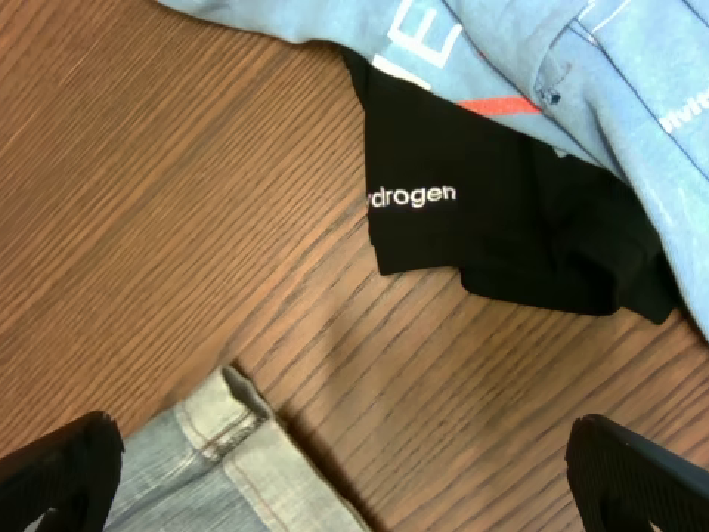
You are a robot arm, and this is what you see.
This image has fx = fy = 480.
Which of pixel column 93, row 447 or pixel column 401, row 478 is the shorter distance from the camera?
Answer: That would be pixel column 93, row 447.
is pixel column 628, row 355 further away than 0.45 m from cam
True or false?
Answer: false
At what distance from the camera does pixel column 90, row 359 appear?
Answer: Somewhere near 0.257 m.
